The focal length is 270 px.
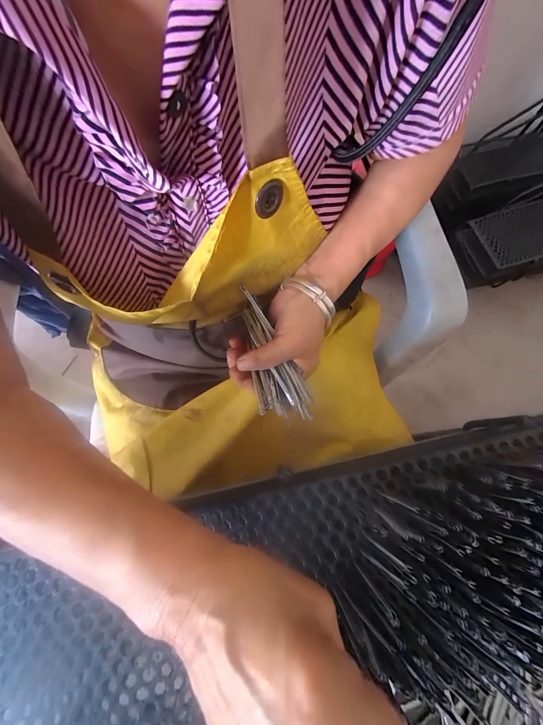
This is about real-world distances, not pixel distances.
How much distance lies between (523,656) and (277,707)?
158 mm

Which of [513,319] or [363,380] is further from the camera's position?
[513,319]

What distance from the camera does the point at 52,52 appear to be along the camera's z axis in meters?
0.10

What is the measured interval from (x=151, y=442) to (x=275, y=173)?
298 millimetres

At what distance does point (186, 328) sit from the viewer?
303 millimetres

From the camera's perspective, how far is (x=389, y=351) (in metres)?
0.38

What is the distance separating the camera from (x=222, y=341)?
0.31 metres

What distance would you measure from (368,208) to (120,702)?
1.336 feet

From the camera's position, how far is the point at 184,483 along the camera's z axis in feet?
1.03

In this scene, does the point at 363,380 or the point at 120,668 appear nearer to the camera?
the point at 120,668

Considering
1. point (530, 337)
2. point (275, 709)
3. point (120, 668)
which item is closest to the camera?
point (275, 709)

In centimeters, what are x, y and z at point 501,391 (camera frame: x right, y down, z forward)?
(71.4, 9.0, 84.9)

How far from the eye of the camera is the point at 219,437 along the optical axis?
1.075 ft

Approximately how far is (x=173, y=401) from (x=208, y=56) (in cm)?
29.4

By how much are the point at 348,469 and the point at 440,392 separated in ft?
2.64

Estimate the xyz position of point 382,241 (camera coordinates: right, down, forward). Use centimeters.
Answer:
(11.0, -12.0, 27.1)

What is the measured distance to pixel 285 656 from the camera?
100mm

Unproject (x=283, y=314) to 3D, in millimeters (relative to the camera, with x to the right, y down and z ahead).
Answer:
(11, -44, 253)

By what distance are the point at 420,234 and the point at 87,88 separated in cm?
32.1

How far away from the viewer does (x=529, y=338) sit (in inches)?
35.38

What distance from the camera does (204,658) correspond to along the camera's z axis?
0.12m

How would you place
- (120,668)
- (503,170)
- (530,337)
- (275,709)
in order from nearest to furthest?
(275,709) < (120,668) < (503,170) < (530,337)

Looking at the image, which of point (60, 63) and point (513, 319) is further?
point (513, 319)
